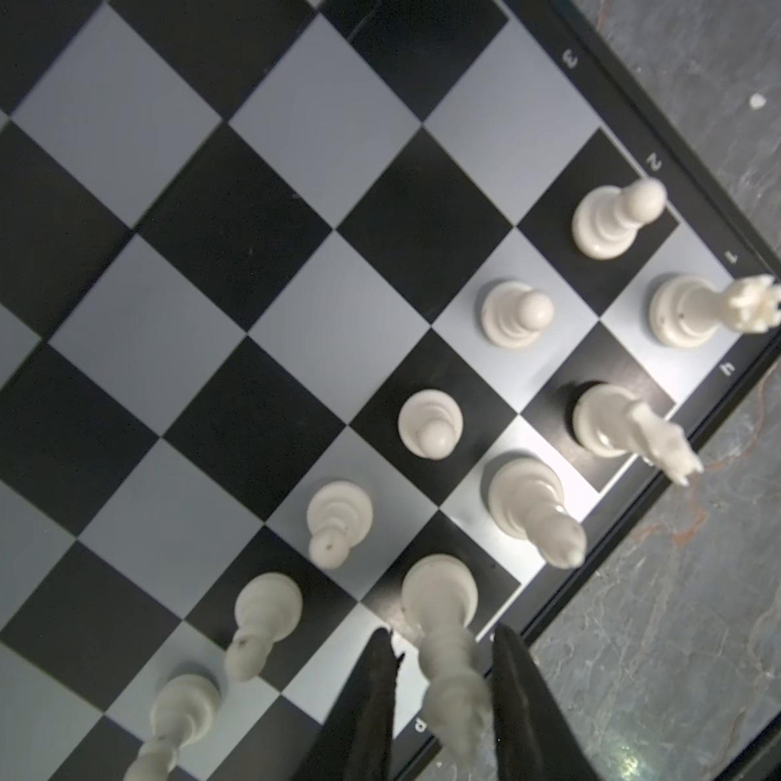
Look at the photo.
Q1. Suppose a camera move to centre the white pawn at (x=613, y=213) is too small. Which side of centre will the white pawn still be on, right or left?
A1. right

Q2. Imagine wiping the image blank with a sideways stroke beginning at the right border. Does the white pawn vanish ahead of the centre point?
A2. yes

